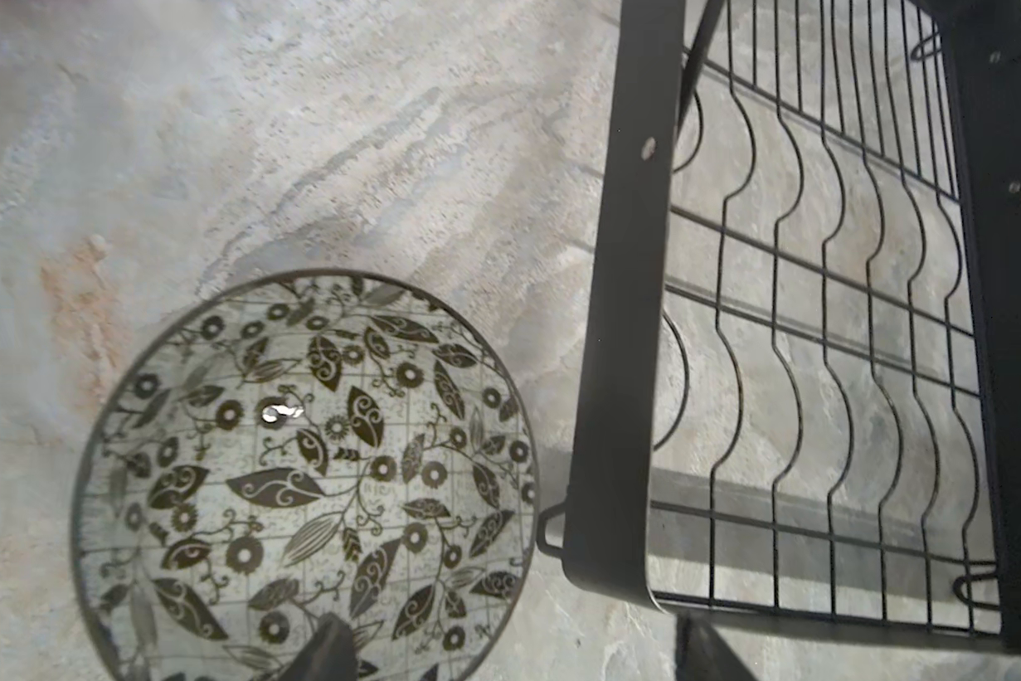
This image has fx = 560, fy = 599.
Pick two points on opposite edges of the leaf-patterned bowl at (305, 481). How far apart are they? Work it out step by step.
Physical size ≈ 11.7 cm
Edges: (72, 508), (536, 511)
Size in the image = √((536 − 72)² + (511 − 508)²) = 464 px
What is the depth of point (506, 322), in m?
0.241
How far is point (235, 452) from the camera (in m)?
0.179
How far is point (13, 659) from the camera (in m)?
0.158
